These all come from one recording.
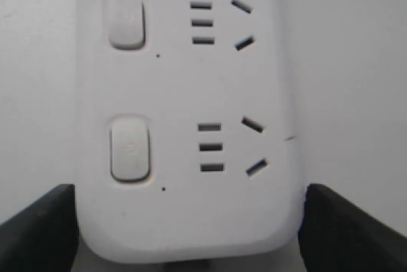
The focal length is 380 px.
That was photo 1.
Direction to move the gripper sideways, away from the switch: right.
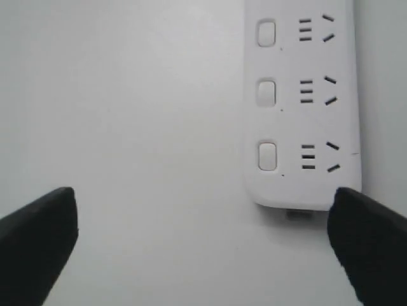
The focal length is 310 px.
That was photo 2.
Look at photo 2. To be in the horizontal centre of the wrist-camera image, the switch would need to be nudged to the left.
